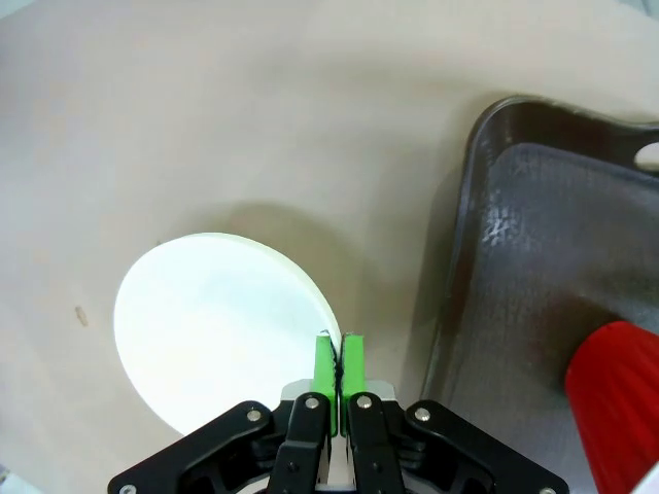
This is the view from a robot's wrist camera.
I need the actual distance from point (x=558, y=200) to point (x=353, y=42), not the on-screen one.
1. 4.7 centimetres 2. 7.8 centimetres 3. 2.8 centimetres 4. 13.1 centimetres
4
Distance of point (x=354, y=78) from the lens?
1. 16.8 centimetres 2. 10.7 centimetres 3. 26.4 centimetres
1
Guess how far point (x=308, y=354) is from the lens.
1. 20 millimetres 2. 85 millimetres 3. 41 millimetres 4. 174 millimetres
4
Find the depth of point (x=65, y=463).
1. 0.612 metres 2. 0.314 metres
2
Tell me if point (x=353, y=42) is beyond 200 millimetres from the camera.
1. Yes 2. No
2
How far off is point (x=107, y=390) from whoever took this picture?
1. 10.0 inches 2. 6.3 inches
1
